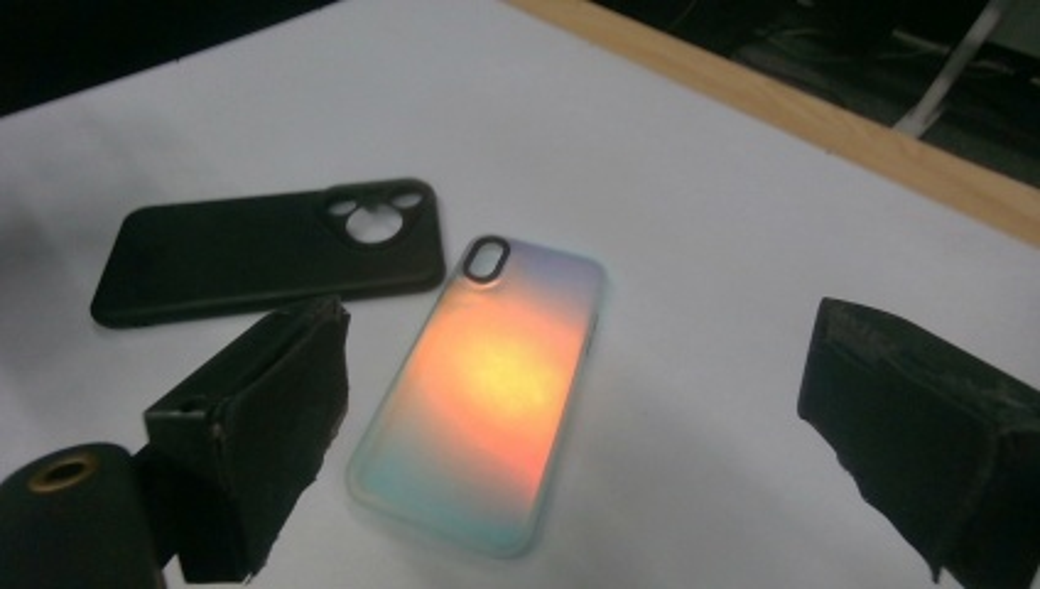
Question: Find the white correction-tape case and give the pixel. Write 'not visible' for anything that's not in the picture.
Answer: not visible

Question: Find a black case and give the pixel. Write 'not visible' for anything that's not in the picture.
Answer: 263,251

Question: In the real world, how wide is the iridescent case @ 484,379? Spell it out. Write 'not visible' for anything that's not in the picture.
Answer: seven centimetres

